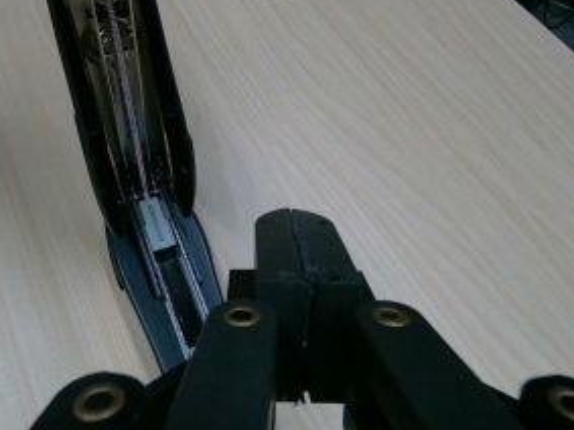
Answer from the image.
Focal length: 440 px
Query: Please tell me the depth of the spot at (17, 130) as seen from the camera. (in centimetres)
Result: 27.2 cm.
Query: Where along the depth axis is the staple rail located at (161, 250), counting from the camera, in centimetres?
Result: 21.0 cm.
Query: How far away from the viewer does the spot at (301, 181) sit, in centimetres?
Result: 29.4 cm.
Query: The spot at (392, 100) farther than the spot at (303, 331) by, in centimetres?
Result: 26.2 cm.
